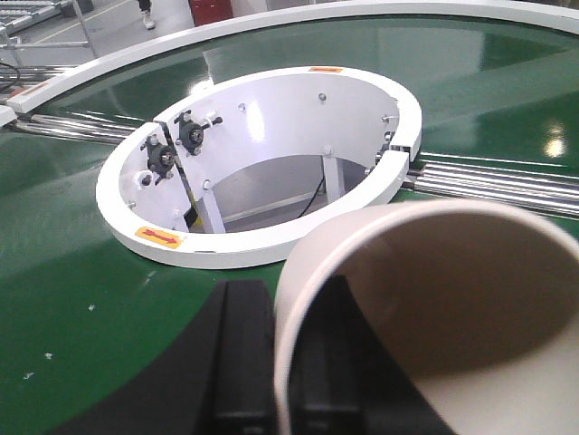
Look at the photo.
Q1. Does the point at (410, 40) or the point at (108, 262) sit farther from the camera? Reply in plain English.
A1. The point at (410, 40) is more distant.

Q2. Does the point at (213, 371) or the point at (297, 62) sit farther from the camera? Reply in plain English.
A2. The point at (297, 62) is more distant.

Q3. Does the point at (284, 309) or the point at (232, 41) sit farther from the camera? Reply in plain English.
A3. The point at (232, 41) is more distant.

Q4. Estimate depth: the point at (409, 15). Reply in plain English.
A4. I'd estimate 1.38 meters.

Q5. What is the direct line distance between the point at (232, 41) and the point at (284, 309)? Reply in plain English.
A5. They're about 1.48 meters apart.

